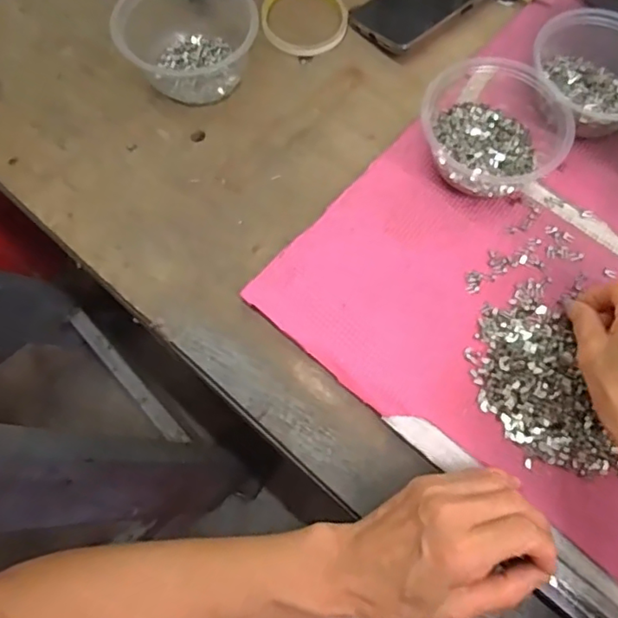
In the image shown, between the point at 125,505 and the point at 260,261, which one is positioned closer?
the point at 260,261

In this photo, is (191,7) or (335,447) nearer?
(335,447)

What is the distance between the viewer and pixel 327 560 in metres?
0.358

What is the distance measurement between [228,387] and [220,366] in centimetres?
1.7

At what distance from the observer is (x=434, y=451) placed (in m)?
0.402

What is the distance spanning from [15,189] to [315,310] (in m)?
0.258

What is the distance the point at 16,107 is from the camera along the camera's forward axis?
513 millimetres

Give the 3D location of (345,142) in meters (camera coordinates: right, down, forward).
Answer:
(0.033, -0.145, 0.496)

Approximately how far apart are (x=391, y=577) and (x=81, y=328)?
792 millimetres

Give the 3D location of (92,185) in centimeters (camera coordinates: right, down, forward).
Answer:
(-17.4, -10.2, 49.1)

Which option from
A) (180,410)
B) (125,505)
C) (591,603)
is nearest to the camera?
(591,603)

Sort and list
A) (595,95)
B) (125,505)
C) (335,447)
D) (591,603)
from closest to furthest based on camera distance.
(591,603) < (335,447) < (595,95) < (125,505)

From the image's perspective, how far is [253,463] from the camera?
1094 mm

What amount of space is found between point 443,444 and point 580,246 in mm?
196

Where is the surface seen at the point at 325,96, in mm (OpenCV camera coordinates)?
(15, -193, 515)

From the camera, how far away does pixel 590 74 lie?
49.0 centimetres

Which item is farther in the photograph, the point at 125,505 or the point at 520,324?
the point at 125,505

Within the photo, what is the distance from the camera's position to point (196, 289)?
463mm

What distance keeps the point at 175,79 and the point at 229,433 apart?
751mm

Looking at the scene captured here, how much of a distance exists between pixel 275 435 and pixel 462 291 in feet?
0.568

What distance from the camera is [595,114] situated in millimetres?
443

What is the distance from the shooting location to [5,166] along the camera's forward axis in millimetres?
491

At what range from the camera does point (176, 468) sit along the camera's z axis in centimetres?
83.3
